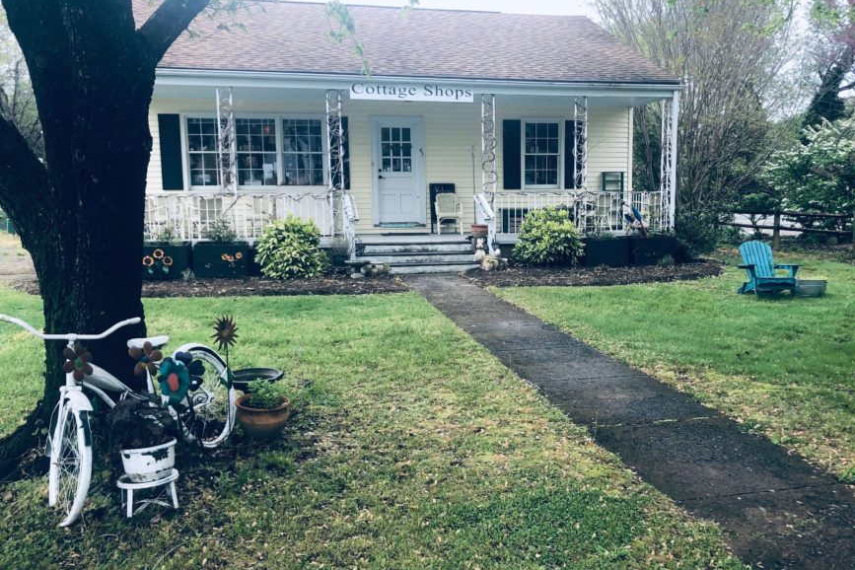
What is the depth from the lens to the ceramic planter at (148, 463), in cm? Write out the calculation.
Opposite edges: (123, 468), (175, 458)
True size across the view ≈ 28.5 cm
Size in pixels = sqrt((175 - 123)^2 + (468 - 458)^2) = 53 px
Focal length ≈ 750 px
Depth = focal length * true size / size in pixels = 750 * 28.5 / 53 = 403.3 cm
